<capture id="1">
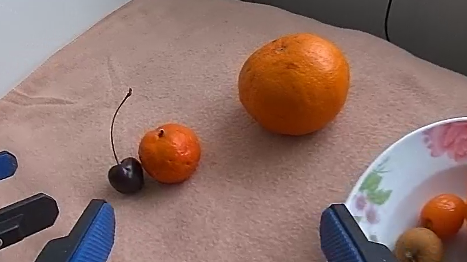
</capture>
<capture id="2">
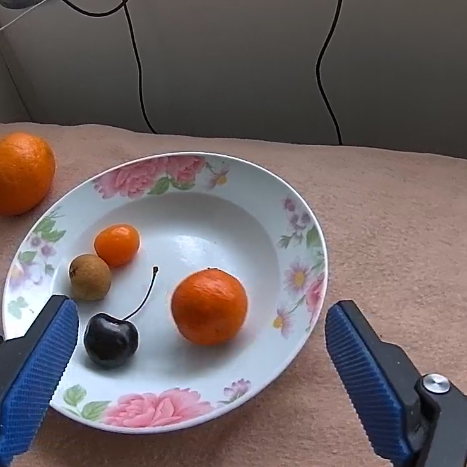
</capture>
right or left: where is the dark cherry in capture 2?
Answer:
Left
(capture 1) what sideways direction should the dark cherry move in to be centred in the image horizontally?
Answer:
Right
